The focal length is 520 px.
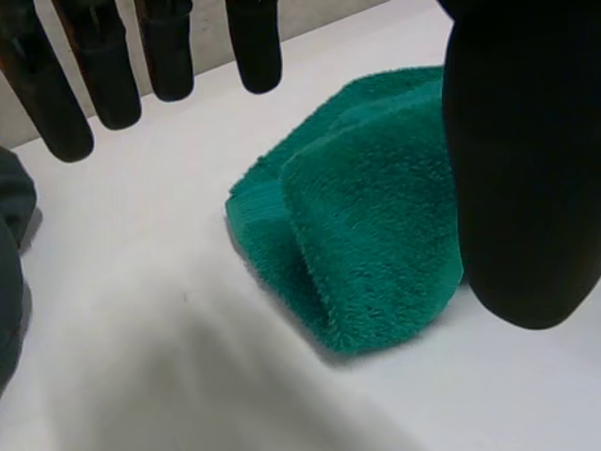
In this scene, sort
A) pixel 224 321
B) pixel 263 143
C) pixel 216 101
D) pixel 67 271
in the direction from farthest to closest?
pixel 216 101 > pixel 263 143 > pixel 67 271 > pixel 224 321

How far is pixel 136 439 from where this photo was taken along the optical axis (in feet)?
0.64

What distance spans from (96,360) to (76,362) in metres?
0.01

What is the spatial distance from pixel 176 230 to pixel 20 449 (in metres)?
0.16

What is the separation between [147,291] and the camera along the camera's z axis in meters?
0.28

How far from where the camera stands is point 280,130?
443 millimetres

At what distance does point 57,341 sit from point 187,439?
10.0cm

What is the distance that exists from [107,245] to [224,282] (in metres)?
0.10

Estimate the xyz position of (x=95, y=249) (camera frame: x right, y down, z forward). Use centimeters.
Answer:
(-13.4, 1.5, 32.8)

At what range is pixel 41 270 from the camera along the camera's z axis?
31.6 cm

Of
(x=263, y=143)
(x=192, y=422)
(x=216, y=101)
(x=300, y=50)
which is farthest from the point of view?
(x=300, y=50)

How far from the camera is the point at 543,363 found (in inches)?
8.53

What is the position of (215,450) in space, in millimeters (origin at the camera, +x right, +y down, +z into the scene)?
(-32, 85, 190)

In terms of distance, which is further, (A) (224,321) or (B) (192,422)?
(A) (224,321)

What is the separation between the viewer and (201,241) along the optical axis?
0.31 meters

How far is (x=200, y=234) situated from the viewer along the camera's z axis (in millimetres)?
317

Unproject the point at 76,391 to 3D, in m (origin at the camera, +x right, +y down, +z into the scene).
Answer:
(-0.100, 0.074, 0.219)

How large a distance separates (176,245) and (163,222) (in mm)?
36

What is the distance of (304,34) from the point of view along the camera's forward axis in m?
0.82

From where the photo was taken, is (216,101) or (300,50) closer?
(216,101)

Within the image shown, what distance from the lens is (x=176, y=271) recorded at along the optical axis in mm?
287

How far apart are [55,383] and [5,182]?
0.610 ft

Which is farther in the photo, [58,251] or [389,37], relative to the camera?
[389,37]
